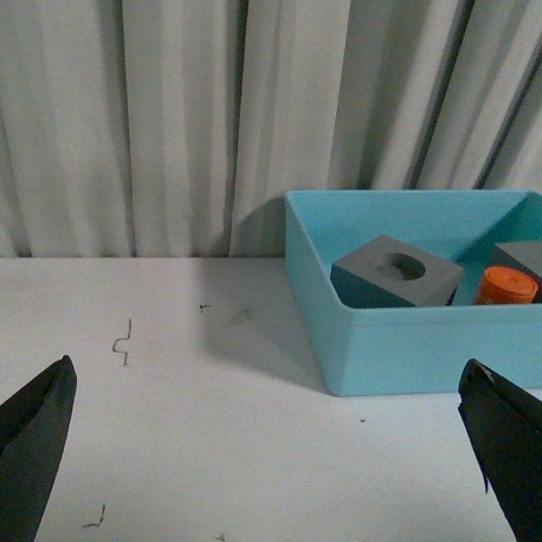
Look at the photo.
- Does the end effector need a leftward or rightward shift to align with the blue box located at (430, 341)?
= right
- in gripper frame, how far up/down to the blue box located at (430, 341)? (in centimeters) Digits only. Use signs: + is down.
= 17.5
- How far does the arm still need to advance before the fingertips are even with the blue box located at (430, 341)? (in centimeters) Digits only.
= 22.2
